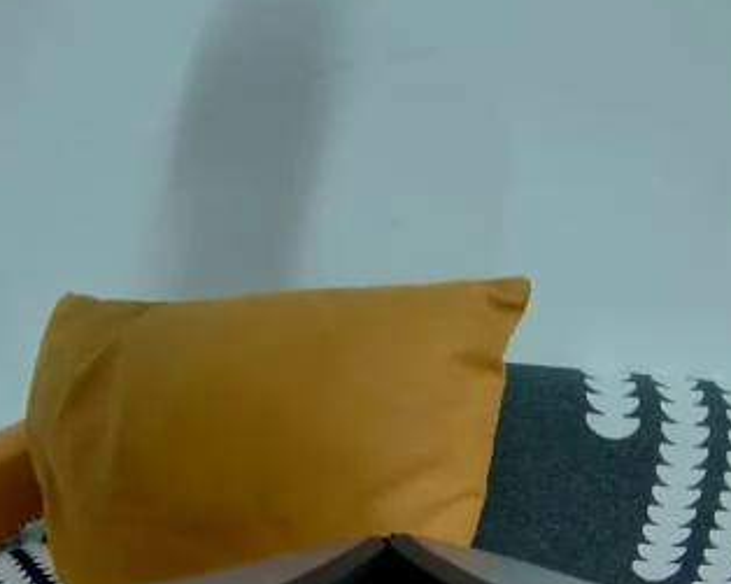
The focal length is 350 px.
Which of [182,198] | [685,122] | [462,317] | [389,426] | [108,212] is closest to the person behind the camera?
[389,426]

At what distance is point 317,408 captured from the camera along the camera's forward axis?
0.179 metres

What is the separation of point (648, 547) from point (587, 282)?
0.799ft

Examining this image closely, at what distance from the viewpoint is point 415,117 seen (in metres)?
0.326

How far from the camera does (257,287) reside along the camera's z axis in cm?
41.3

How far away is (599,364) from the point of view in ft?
0.927

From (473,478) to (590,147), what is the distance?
286 millimetres

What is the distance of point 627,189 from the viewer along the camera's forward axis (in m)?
0.263

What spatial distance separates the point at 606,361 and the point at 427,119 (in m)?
0.280

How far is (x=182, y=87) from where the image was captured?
42.5 centimetres

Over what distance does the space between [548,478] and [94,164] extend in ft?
2.475

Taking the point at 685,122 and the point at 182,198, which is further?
the point at 182,198

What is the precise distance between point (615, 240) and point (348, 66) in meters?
0.303

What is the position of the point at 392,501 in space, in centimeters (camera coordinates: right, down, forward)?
(1.3, 10.9, 16.2)

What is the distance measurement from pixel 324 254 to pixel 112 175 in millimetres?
397

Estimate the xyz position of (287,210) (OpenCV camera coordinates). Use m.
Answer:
(-0.084, -0.089, 0.387)

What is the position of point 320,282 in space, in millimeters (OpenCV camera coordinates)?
(-49, -11, 382)

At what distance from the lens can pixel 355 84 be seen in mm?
343

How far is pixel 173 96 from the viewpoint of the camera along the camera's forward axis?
432 mm

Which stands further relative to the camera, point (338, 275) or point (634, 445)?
point (338, 275)

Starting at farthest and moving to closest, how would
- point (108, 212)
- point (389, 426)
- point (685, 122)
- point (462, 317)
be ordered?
1. point (108, 212)
2. point (685, 122)
3. point (462, 317)
4. point (389, 426)

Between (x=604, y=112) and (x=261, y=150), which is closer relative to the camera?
(x=604, y=112)

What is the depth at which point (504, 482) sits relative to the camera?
25.2cm
